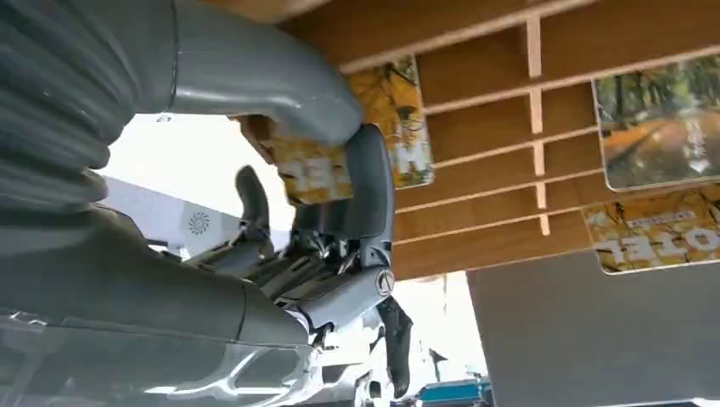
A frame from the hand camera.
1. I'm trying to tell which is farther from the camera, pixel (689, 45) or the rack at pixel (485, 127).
rack at pixel (485, 127)
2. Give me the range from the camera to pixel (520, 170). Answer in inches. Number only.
6.7
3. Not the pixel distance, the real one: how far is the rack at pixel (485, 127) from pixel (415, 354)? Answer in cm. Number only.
209.7
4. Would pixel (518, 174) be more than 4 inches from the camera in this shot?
yes
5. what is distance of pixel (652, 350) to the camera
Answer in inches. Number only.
10.2
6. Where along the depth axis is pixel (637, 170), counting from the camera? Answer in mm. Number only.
135
